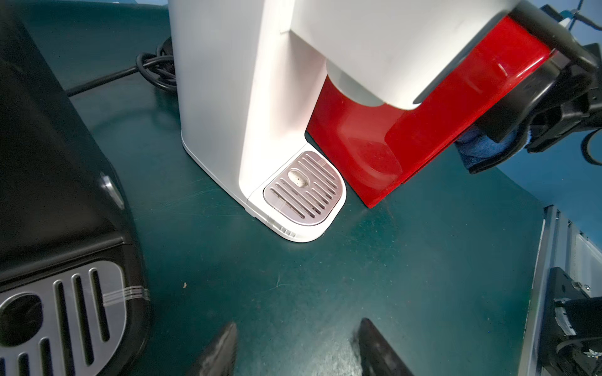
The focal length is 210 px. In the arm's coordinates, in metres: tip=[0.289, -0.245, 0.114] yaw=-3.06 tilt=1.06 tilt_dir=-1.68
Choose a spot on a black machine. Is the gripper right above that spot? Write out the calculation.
Black machine: at (76, 304)
Spot straight below the gripper: (259, 321)
Error right in the image ≈ -0.122 m
Error up in the image ≈ 0.008 m
Image right, in the arm's axes = (cos(yaw), sin(yaw)) = (cos(-3.06), sin(-3.06)) = (-0.997, -0.082)
Image up, in the arm's axes = (-sin(yaw), cos(yaw)) = (0.082, -0.997)
Move = error right × image right + error up × image up = -0.122 × (-0.997, -0.082) + 0.008 × (0.082, -0.997) = (0.122, 0.002) m
New position = tip + move = (0.289, -0.245) + (0.122, 0.002) = (0.411, -0.243) m
Distance to move = √(0.122² + 0.002²) = 0.122 m
Lined up (within 0.02 m)? 0.122 ≥ 0.02, so no
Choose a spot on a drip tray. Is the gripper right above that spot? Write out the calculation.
Drip tray: at (304, 192)
Spot straight below the gripper: (259, 321)
Error right in the image ≈ 0.034 m
Error up in the image ≈ 0.114 m
Image right, in the arm's axes = (cos(yaw), sin(yaw)) = (cos(-3.06), sin(-3.06)) = (-0.997, -0.082)
Image up, in the arm's axes = (-sin(yaw), cos(yaw)) = (0.082, -0.997)
Move = error right × image right + error up × image up = 0.034 × (-0.997, -0.082) + 0.114 × (0.082, -0.997) = (-0.025, -0.116) m
New position = tip + move = (0.289, -0.245) + (-0.025, -0.116) = (0.264, -0.361) m
Distance to move = √((-0.025)² + (-0.116)²) = 0.119 m
Lined up (within 0.02 m)? 0.119 ≥ 0.02, so no
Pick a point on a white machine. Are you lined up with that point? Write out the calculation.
White machine: at (254, 50)
Spot straight below the gripper: (259, 321)
Error right in the image ≈ -0.037 m
Error up in the image ≈ 0.122 m
Image right, in the arm's axes = (cos(yaw), sin(yaw)) = (cos(-3.06), sin(-3.06)) = (-0.997, -0.082)
Image up, in the arm's axes = (-sin(yaw), cos(yaw)) = (0.082, -0.997)
Move = error right × image right + error up × image up = -0.037 × (-0.997, -0.082) + 0.122 × (0.082, -0.997) = (0.047, -0.119) m
New position = tip + move = (0.289, -0.245) + (0.047, -0.119) = (0.336, -0.364) m
Distance to move = √(0.047² + (-0.119)²) = 0.128 m
Lined up (within 0.02 m)? 0.128 ≥ 0.02, so no
